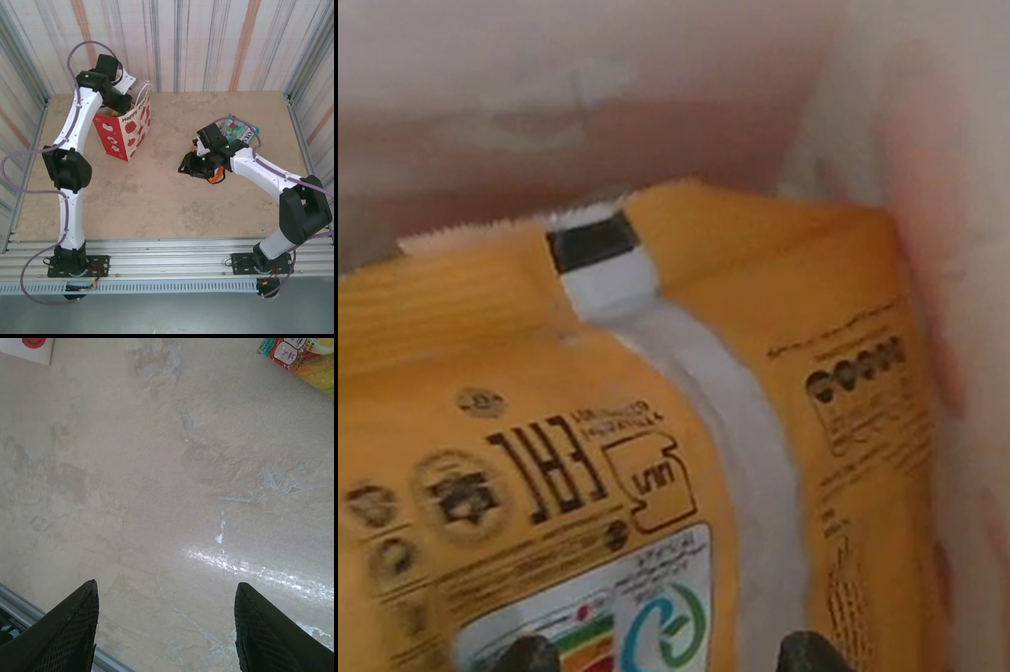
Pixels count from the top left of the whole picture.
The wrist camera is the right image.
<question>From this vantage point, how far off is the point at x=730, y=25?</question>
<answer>6.4 inches</answer>
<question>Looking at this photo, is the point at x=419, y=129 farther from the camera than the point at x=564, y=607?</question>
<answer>yes</answer>
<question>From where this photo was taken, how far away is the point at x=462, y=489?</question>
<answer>4.0 inches</answer>
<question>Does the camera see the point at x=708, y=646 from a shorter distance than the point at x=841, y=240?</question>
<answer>yes</answer>
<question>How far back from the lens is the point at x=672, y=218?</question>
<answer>5.9 inches</answer>
